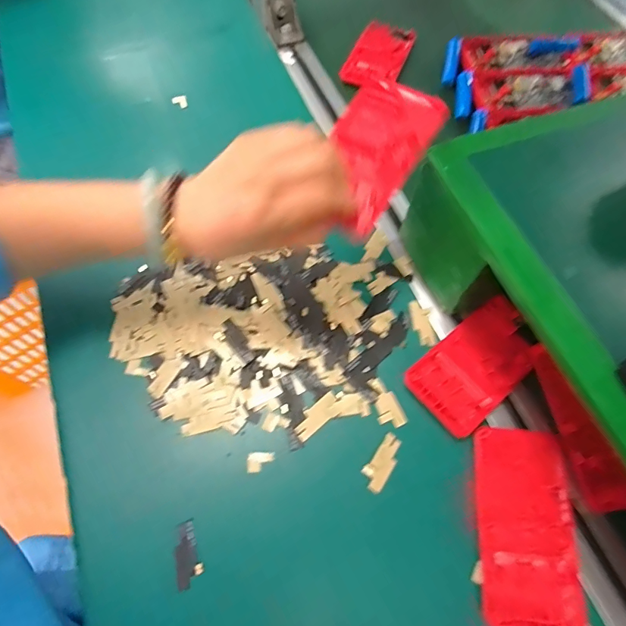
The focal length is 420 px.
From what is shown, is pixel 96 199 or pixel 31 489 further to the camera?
pixel 31 489

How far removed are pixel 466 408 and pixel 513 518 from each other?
0.254 feet

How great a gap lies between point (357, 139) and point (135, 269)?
217 millimetres

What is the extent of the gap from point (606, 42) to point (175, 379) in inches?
23.72

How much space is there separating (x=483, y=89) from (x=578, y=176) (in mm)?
192

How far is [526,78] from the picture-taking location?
0.465 metres

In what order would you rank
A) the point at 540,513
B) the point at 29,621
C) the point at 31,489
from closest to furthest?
the point at 29,621, the point at 540,513, the point at 31,489

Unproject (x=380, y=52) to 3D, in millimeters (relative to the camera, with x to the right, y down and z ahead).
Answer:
(78, -301, 491)

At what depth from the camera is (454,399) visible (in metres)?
0.324

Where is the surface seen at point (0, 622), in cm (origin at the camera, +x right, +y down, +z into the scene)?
(-16.8, 16.6, 22.8)

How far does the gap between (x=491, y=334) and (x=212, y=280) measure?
236 millimetres

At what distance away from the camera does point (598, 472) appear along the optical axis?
294 millimetres

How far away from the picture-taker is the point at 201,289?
1.185 ft

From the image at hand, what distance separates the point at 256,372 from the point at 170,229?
0.125 meters

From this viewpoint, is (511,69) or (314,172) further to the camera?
(511,69)

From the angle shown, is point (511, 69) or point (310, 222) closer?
point (310, 222)

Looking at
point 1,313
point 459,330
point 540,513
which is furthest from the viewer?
point 1,313

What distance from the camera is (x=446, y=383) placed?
1.077 ft

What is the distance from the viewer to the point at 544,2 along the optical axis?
2.002 feet

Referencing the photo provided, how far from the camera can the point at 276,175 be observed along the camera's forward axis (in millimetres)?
240

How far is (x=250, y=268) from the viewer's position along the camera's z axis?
1.212 ft

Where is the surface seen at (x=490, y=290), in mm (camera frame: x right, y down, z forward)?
(150, -19, 359)

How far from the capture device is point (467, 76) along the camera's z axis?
17.74 inches
